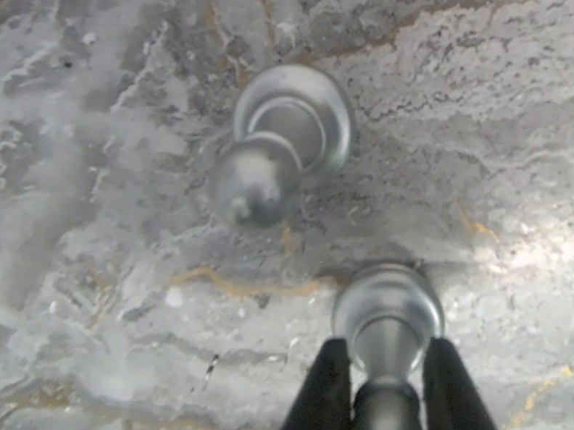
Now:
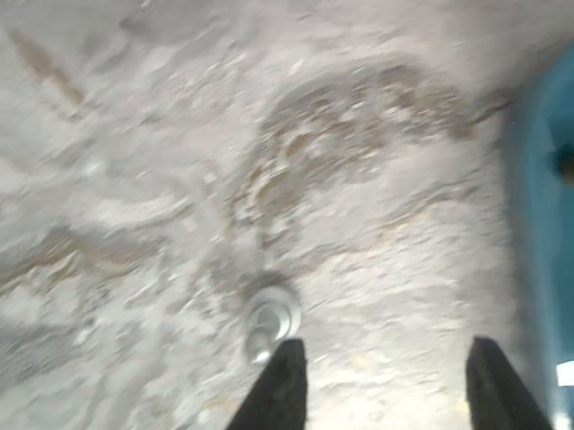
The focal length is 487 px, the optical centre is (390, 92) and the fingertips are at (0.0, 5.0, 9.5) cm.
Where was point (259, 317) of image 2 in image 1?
[260, 122]
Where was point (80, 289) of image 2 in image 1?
out of view
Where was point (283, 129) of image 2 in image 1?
out of view
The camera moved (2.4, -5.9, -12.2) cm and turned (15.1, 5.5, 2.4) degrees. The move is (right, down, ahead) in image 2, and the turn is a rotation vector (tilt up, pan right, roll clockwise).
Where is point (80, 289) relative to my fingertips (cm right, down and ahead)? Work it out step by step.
In image 1: out of view, so can't triangulate
Depth ≈ 21.5 cm
Right of the camera ≈ -13.7 cm
Down from the camera ≈ 8.2 cm
From the fingertips = (right, down, depth) − fingertips = (-13.7, 8.2, 21.5) − (0.0, 5.0, 9.5) = (-13.7, 3.2, 12.0) cm
Would closing now pinch that exact spot? no
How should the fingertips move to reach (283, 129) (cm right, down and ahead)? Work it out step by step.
In image 1: out of view, so can't triangulate
Depth ≈ 22.3 cm
Right of the camera = (x − centre x) × depth ÷ focal length = (283 − 390) × 22.3 ÷ 487 = -4.9 cm
Down from the camera = (y − centre y) × depth ÷ focal length = (129 − 92) × 22.3 ÷ 487 = 1.7 cm
From the fingertips = (right, down, depth) − fingertips = (-4.9, 1.7, 22.3) − (0.0, 5.0, 9.5) = (-4.9, -3.3, 12.8) cm
Would closing now pinch that exact spot? no
